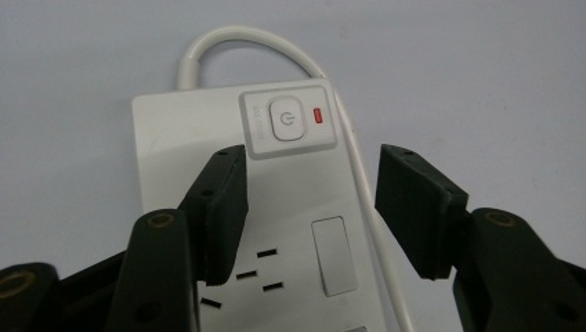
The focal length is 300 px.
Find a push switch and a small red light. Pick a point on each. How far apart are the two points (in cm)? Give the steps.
Push switch: at (285, 111), depth ~ 12.6 cm
Small red light: at (315, 109), depth ~ 12.9 cm
Difference in the image plane ~ 1.3 cm
Depth difference = 12.9 - 12.6 = 0.3 cm
Distance = sqrt(difference in the image plane**2 + depth difference**2) = sqrt(1.3**2 + 0.3**2) = 1.3 cm
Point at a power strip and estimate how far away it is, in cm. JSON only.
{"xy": [301, 287], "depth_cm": 11.5}
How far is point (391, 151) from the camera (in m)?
0.095
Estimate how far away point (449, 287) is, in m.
0.153
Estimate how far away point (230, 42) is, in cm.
15.4
